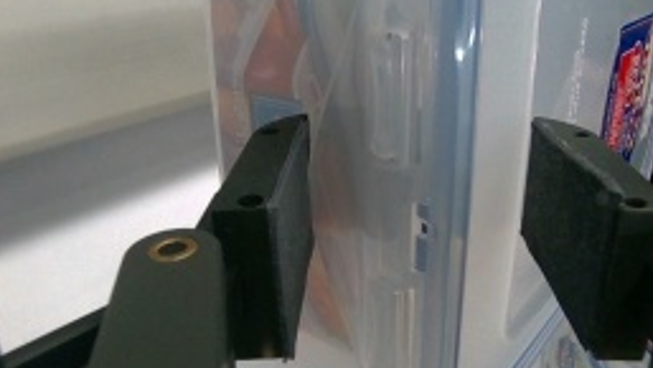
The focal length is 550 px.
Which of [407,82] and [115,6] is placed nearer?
[407,82]

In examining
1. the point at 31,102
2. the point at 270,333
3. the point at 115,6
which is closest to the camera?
the point at 270,333

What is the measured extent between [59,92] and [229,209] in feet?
0.72

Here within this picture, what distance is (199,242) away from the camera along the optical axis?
8.0 centimetres

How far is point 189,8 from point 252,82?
22.6cm

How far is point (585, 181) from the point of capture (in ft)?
0.29

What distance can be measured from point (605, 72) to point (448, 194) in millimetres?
117

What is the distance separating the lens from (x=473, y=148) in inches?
4.09

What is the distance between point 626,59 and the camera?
7.47 inches

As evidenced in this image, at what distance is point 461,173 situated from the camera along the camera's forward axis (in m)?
0.10

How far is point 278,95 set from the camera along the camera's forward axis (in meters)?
0.14

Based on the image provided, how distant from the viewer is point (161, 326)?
0.213 feet

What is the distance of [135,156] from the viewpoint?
0.29m

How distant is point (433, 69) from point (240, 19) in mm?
63

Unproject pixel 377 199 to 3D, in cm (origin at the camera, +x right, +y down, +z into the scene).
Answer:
(1.1, 0.3, 11.7)

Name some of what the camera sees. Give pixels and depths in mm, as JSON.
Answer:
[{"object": "container", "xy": [453, 62], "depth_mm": 93}]

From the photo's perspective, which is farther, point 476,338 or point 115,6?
point 115,6

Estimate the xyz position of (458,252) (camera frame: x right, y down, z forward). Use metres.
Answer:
(0.027, 0.014, 0.110)
